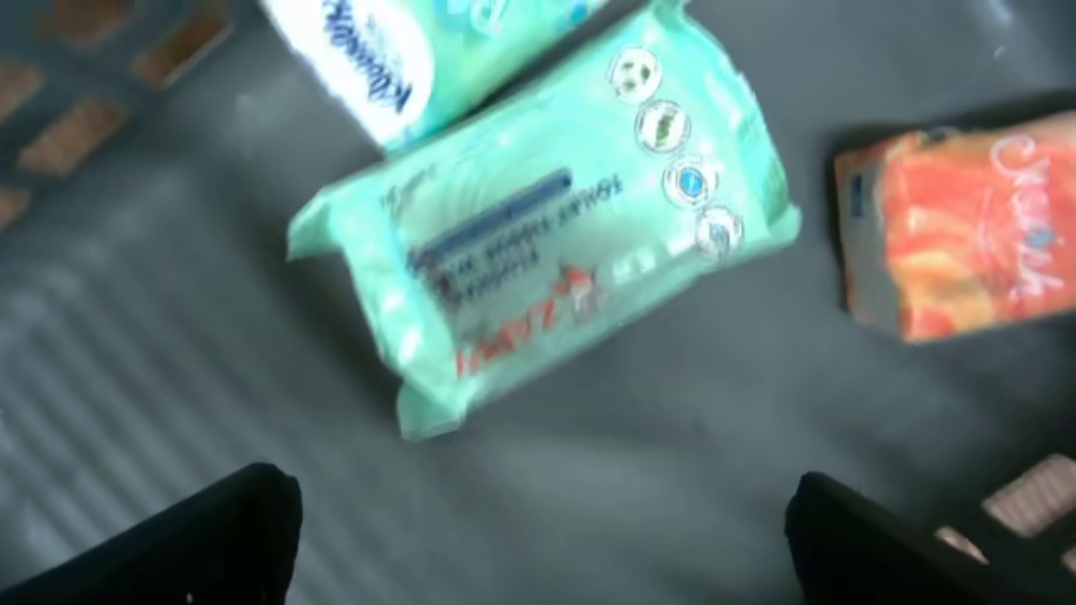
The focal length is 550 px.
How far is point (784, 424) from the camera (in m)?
0.17
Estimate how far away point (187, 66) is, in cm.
14.2
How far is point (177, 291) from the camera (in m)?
0.17
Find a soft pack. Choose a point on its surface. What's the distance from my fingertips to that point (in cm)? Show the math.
Where the fingertips would meet: at (534, 496), depth ≈ 9.5 cm
Soft pack: at (538, 219), depth ≈ 14.1 cm
Ahead = object depth − fingertip depth = 14.1 − 9.5 = 4.6 cm
Right of the fingertips ≈ 0.1 cm
Down from the fingertips ≈ -5.5 cm
Straight-line distance = √(ahead² + right² + down²) = √(4.6² + 0.1² + (-5.5)²) = 7.2 cm
